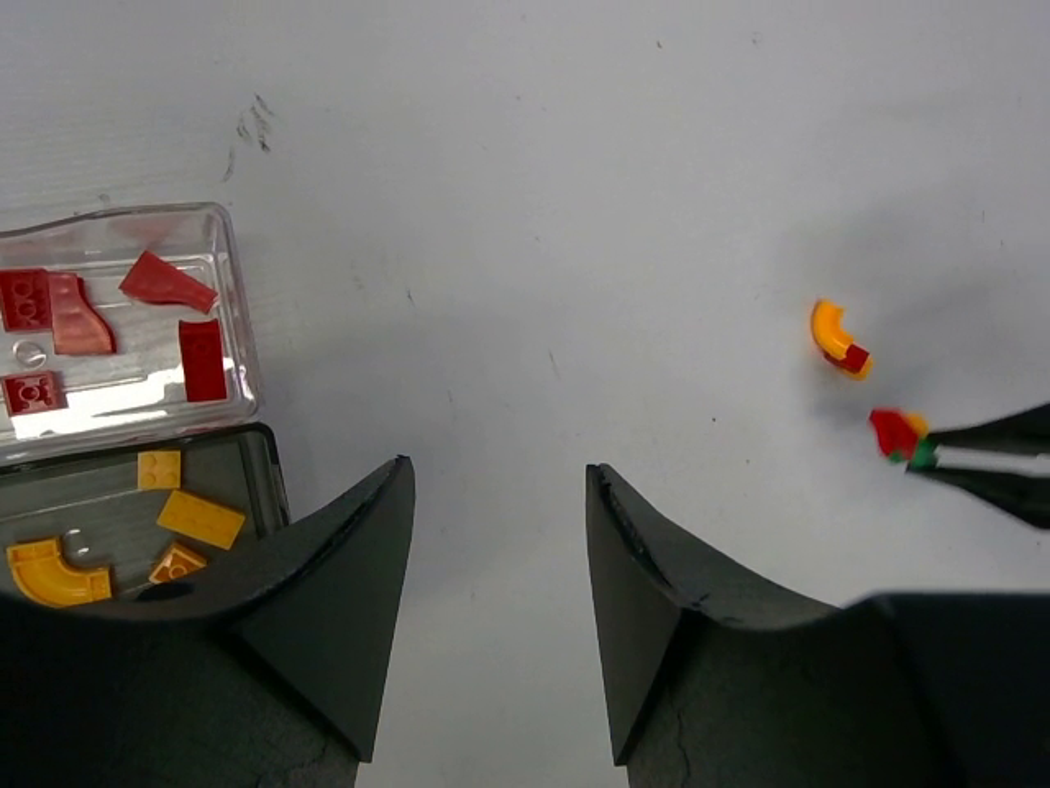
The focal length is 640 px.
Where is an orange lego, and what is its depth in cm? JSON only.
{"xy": [187, 516], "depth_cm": 27.5}
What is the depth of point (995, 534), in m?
0.561
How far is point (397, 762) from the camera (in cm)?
32.9
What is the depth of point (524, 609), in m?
0.359
